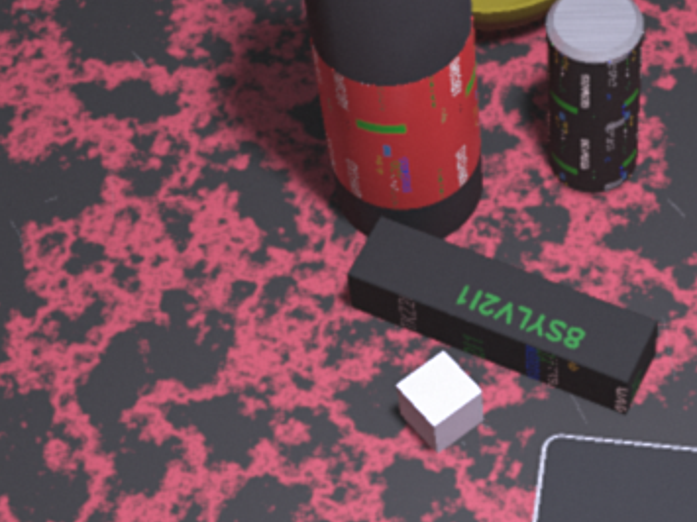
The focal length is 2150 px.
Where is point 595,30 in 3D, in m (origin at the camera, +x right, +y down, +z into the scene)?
(0.134, -0.125, 1.164)

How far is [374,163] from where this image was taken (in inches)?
46.97

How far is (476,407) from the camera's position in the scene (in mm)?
1175

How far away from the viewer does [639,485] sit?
115.3 cm

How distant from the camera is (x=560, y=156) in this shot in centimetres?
124.7

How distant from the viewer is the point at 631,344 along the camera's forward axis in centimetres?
116.7

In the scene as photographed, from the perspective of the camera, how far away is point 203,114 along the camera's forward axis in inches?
52.17

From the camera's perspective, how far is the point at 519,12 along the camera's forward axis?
128.4 centimetres

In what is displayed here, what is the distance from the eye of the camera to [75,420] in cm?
121.6

